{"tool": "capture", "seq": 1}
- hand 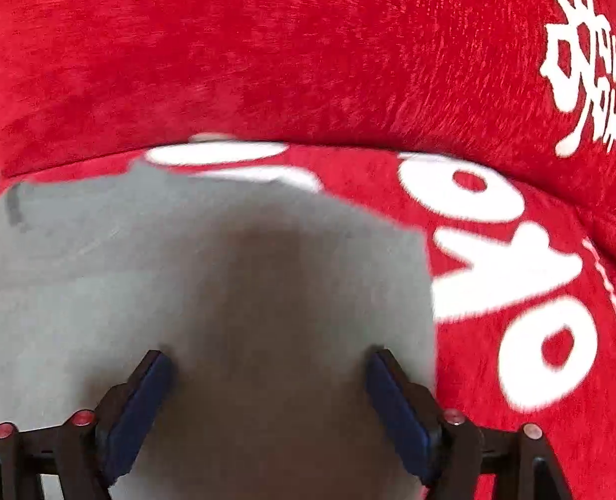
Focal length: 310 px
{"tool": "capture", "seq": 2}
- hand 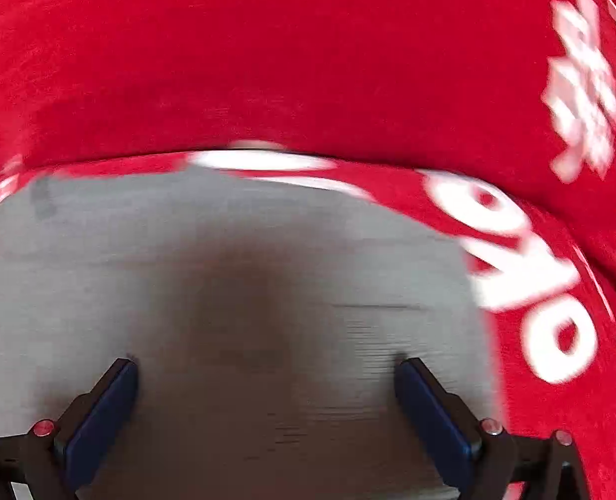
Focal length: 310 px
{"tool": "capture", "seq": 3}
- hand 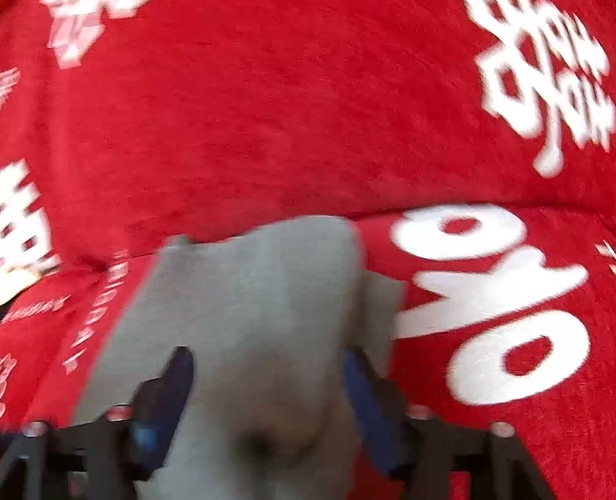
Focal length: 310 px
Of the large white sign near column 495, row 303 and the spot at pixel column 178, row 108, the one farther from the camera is the spot at pixel column 178, row 108.
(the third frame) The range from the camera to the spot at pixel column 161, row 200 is 0.311 m.
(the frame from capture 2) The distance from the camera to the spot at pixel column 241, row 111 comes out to 0.178 m.
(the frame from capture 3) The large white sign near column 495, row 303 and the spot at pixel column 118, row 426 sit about 0.240 m from each other.
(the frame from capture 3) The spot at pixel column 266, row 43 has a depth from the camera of 0.207 m.
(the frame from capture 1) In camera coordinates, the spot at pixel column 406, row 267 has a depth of 0.147 m.
